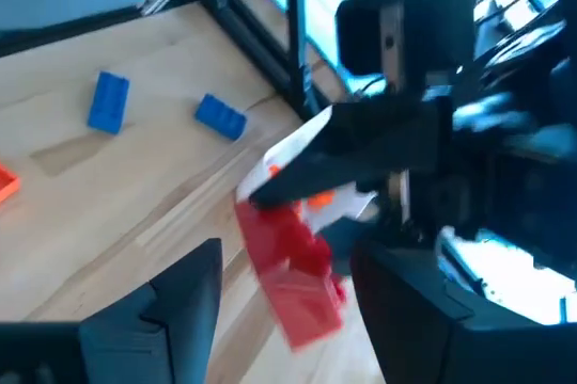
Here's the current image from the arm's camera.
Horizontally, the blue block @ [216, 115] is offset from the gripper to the left.
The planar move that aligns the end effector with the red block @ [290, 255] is 0.003m to the right and 0.018m down.
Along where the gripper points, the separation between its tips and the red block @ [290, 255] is 0.029m.
